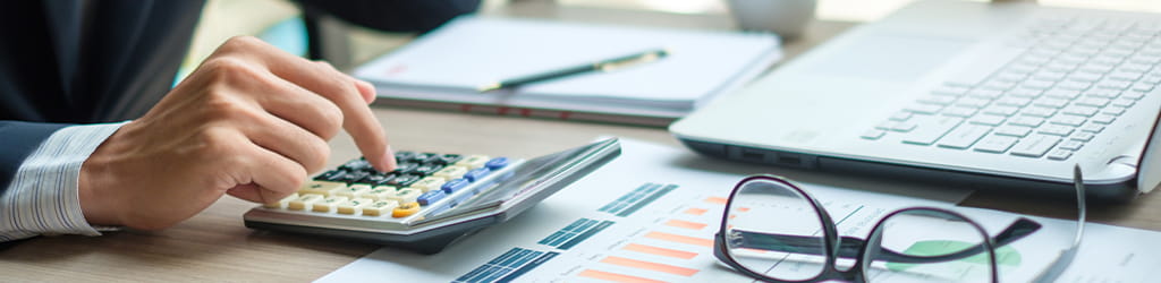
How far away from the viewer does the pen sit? 944 mm.
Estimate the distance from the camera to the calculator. 713 mm.
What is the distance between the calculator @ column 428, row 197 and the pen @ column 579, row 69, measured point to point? 250 mm.
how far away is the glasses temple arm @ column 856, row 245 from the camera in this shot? 639 mm.
